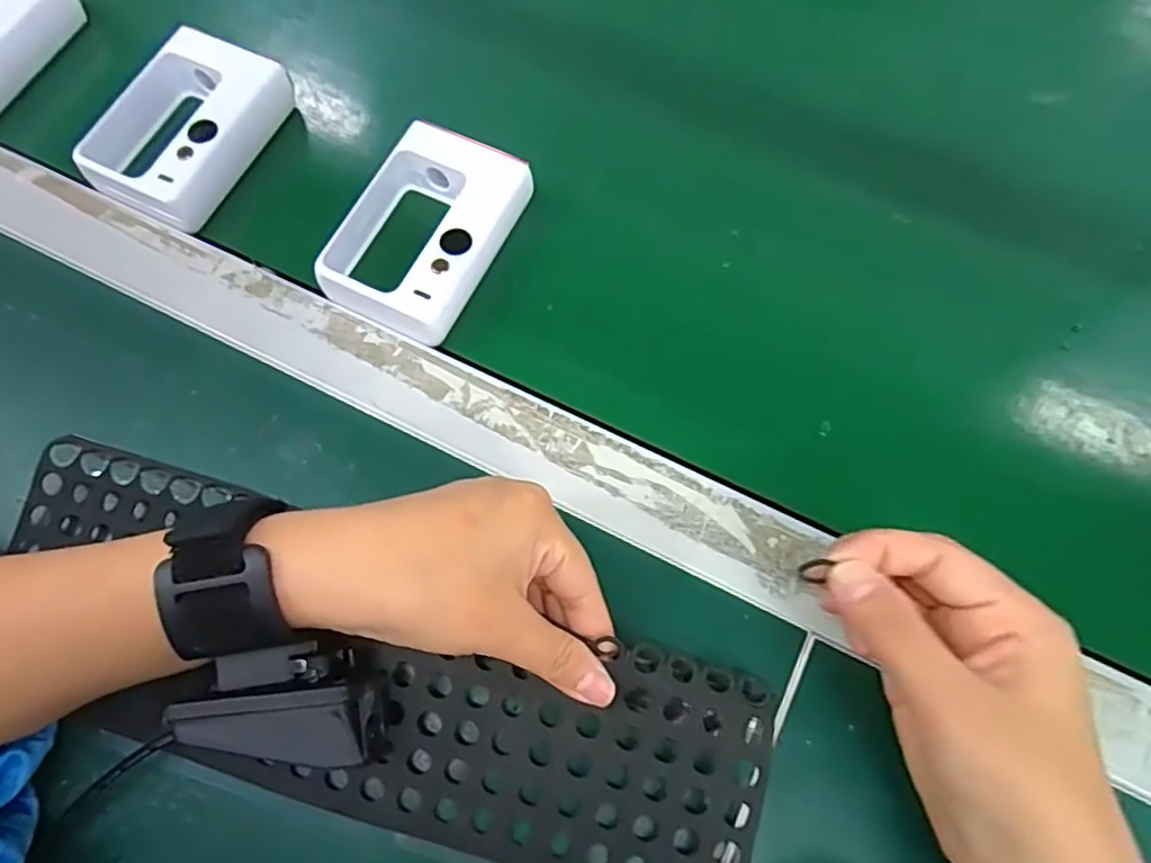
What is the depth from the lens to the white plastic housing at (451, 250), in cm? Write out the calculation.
Edges: (478, 141), (370, 321)
Physical size across the line of sight ≈ 9.7 cm
Size in the image = sqrt((478 - 370)^2 + (321 - 141)^2) = 210 px
Focal length ≈ 670 px
Distance = focal length * physical size / size in the image = 670 * 9.7 / 210 = 30.9 cm
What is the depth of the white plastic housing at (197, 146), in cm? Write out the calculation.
Edges: (246, 50), (125, 203)
Physical size across the line of sight ≈ 9.7 cm
Size in the image = sqrt((246 - 125)^2 + (203 - 50)^2) = 195 px
Distance = focal length * physical size / size in the image = 670 * 9.7 / 195 = 33.3 cm
